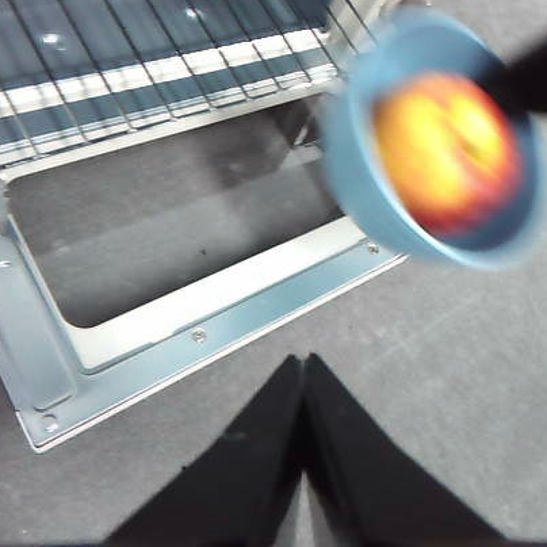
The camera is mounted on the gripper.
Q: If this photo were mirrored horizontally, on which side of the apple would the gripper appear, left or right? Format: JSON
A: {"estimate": "right"}
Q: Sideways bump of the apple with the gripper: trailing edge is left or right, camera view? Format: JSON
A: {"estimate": "left"}
